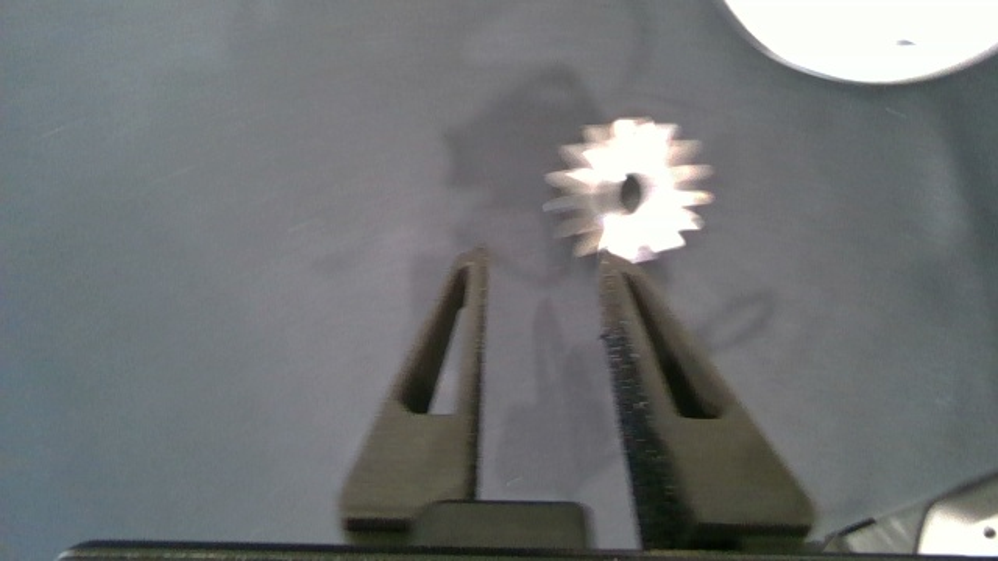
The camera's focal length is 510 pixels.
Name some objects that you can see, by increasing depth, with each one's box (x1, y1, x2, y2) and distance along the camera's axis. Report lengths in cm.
metal gear: [543, 118, 713, 262], 17.6 cm
white round plate: [725, 0, 998, 84], 18.5 cm

